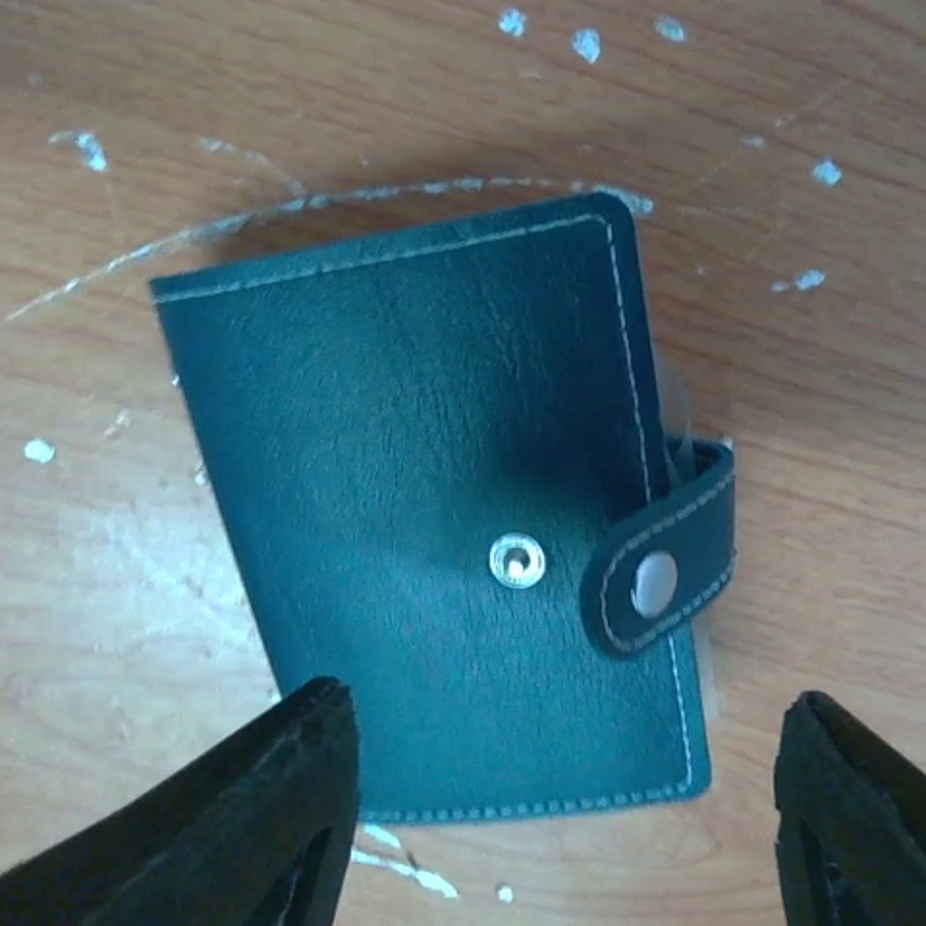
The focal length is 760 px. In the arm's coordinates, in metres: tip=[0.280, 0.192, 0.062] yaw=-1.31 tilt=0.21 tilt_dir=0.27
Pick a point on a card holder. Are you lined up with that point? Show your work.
Card holder: pixel (469, 539)
Spot straight below the gripper: (576, 626)
Gap right in the picture ≈ -0.016 m
Gap up in the picture ≈ 0.015 m
Picture right, in the arm's axes = (cos(yaw), sin(yaw)) = (cos(-1.31), sin(-1.31)) = (0.258, -0.966)
Picture up, in the arm's axes = (-sin(yaw), cos(yaw)) = (0.966, 0.258)
Move = gap right × picture right + gap up × picture up = -0.016 × (0.258, -0.966) + 0.015 × (0.966, 0.258) = (0.010, 0.019) m
New position = tip + move = (0.280, 0.192) + (0.010, 0.019) = (0.290, 0.211) m
Distance to move = √(0.010² + 0.019²) = 0.021 m
Lined up (within 0.02 m)? 0.021 ≥ 0.02, so no
